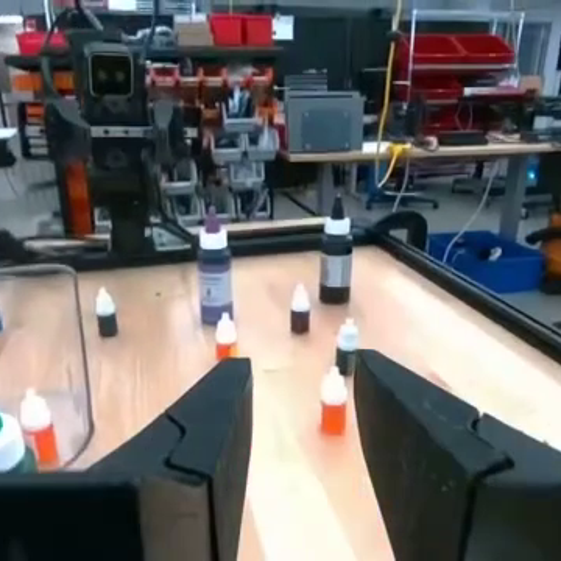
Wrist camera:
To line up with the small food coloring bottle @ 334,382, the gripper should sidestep right.
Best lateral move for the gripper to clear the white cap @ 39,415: right.
